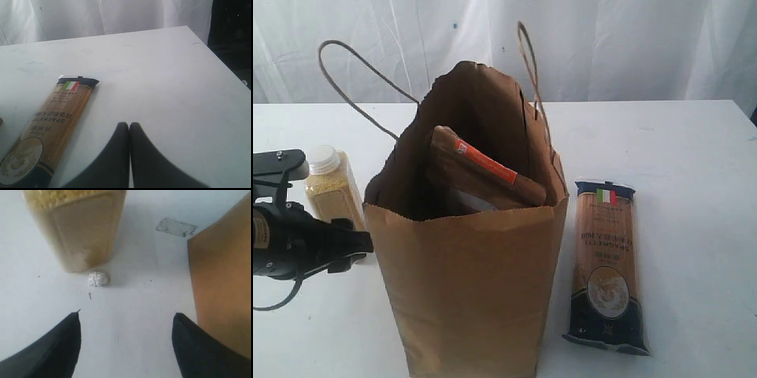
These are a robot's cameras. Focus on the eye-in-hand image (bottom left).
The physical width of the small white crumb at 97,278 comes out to 1.6 centimetres.
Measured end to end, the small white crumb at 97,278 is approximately 2.3 centimetres.
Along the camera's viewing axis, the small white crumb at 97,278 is 20.5 centimetres out.
